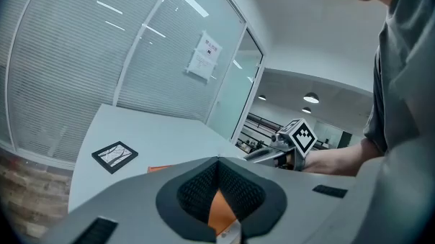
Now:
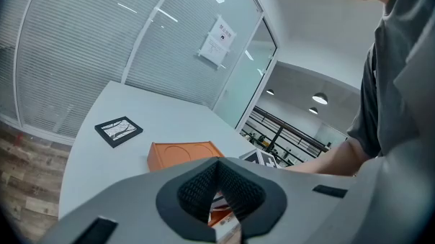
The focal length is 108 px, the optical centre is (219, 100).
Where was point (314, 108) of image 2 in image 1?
[307, 108]
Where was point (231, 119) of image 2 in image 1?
[225, 130]
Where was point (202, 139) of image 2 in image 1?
[197, 156]
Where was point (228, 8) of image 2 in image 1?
[213, 22]
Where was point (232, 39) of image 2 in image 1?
[219, 53]
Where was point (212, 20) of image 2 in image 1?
[197, 35]
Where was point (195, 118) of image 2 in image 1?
[189, 135]
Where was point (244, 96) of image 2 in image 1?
[236, 105]
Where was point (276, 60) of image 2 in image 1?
[263, 67]
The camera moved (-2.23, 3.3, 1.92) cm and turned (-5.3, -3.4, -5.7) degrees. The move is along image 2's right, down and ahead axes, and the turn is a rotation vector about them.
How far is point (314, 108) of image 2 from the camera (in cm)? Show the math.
Match in image 1: (307, 108)
Lens distortion: too large to triangulate
Estimated depth ~ 444.4 cm
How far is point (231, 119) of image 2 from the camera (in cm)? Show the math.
Match in image 1: (225, 130)
Lens distortion: small
With the camera's turn undone = (225, 130) rotated by (5.3, 3.4, 5.7) degrees = (229, 120)
Shift in x = 229 - 231 = -2 px, too small to triangulate
Estimated depth ~ 207.0 cm
